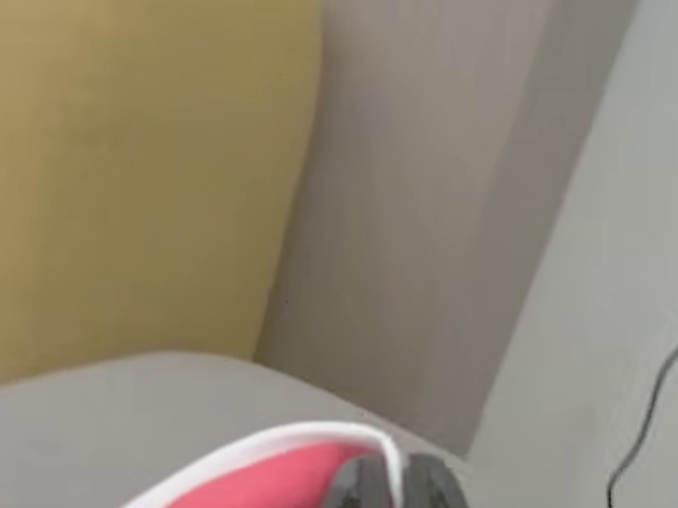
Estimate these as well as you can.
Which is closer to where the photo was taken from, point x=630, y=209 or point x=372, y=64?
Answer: point x=372, y=64
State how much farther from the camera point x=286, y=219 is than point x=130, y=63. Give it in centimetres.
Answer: 21
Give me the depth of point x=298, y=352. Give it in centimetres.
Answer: 88
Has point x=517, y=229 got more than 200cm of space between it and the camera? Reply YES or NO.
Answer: NO.
